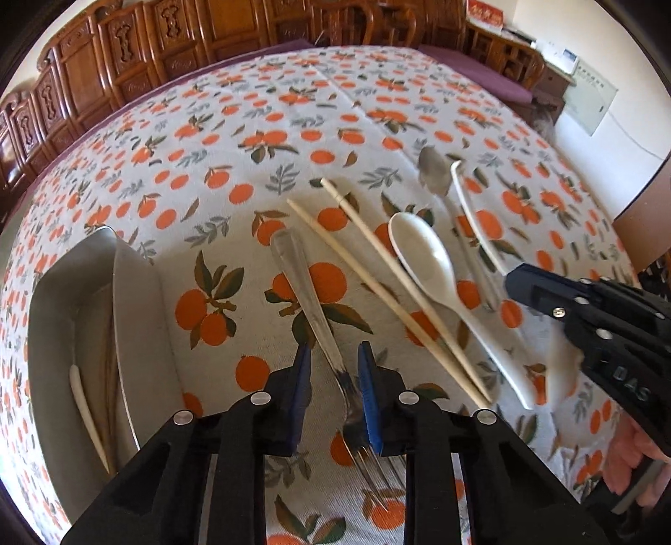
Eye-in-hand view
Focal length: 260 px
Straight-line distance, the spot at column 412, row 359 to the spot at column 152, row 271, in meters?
About 0.180 meters.
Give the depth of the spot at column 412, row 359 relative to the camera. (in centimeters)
About 13.8 centimeters.
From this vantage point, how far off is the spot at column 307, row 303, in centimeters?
About 15.0 centimeters.
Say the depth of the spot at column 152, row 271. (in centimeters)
About 14.8 centimeters.
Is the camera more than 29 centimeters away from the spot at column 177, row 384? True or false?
False.
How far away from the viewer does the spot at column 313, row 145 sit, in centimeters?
About 21.2 centimeters.
